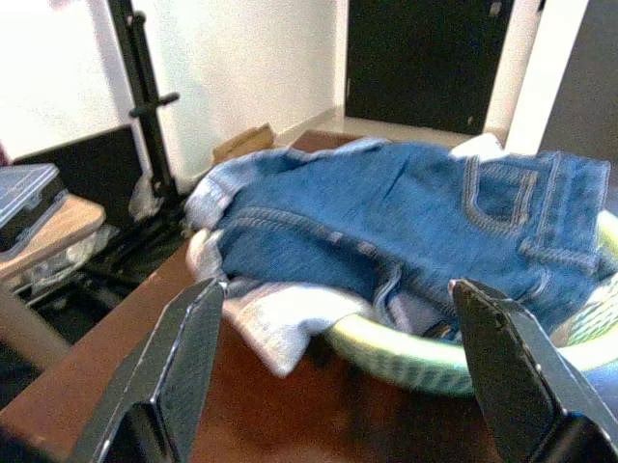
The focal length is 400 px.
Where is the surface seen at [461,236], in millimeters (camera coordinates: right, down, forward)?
(108, 4, 278)

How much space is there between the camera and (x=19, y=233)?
429 millimetres

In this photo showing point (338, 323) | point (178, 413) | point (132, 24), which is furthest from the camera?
point (132, 24)

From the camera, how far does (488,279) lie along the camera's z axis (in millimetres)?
241

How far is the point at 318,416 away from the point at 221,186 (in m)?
0.182

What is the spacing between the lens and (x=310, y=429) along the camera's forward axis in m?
0.243

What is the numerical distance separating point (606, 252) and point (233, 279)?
27.1 cm

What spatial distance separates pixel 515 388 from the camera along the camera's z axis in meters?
0.076

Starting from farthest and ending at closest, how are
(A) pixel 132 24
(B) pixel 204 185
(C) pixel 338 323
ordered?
(A) pixel 132 24
(B) pixel 204 185
(C) pixel 338 323

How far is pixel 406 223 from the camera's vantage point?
0.908 ft

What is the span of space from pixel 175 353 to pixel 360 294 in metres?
0.176

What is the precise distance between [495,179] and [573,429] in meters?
0.301

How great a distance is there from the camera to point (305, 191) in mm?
284

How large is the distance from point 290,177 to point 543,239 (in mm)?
191

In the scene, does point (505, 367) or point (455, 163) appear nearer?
point (505, 367)

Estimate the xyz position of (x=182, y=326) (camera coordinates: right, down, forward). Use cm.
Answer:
(-2.6, 2.0, 8.1)

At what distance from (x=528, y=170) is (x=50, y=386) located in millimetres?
410

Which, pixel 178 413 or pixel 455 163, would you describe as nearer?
pixel 178 413

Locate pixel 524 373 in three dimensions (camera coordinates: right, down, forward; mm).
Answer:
(40, 27, 73)

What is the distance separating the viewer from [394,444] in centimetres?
23.6

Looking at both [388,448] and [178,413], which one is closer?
[178,413]

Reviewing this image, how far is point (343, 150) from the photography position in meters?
0.348

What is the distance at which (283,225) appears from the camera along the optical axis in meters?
0.250
